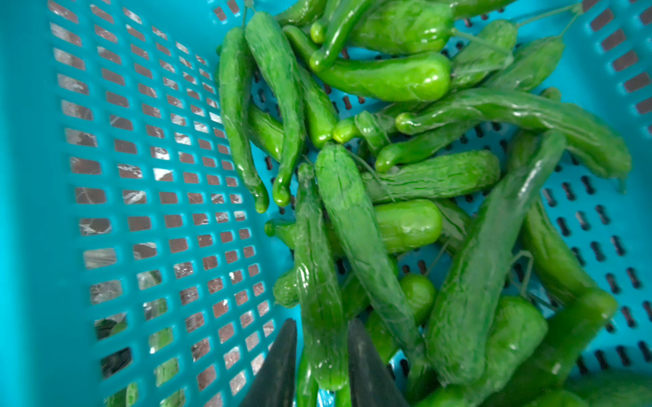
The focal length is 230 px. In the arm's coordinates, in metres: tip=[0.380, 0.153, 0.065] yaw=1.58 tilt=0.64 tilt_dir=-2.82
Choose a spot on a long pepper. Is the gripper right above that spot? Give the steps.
Long pepper: at (318, 264)
Going straight down, the gripper lands at: (324, 326)
Gap right in the image ≈ -0.004 m
Gap up in the image ≈ 0.025 m
Image right, in the arm's axes = (cos(yaw), sin(yaw)) = (cos(1.58), sin(1.58)) = (-0.009, 1.000)
Image up, in the arm's axes = (-sin(yaw), cos(yaw)) = (-1.000, -0.009)
Move = gap right × image right + gap up × image up = -0.004 × (-0.009, 1.000) + 0.025 × (-1.000, -0.009) = (-0.025, -0.004) m
Target = tip + move = (0.380, 0.153) + (-0.025, -0.004) = (0.355, 0.149) m
Distance to move = √((-0.025)² + (-0.004)²) = 0.025 m
Lined up (within 0.02 m)? 0.025 ≥ 0.02, so no
